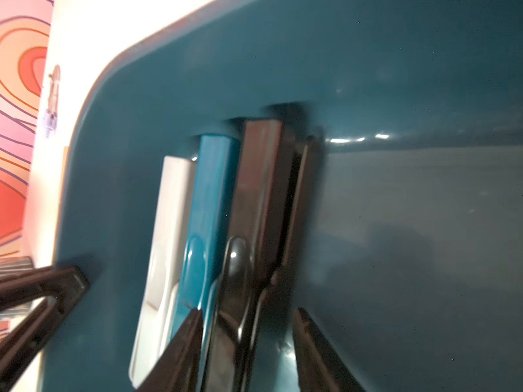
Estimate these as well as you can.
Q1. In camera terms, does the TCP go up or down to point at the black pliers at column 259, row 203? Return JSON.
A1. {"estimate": "up"}

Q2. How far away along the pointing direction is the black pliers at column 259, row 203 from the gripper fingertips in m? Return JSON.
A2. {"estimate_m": 0.024}

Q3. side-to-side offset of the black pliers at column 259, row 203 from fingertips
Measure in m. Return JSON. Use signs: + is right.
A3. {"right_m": 0.004}

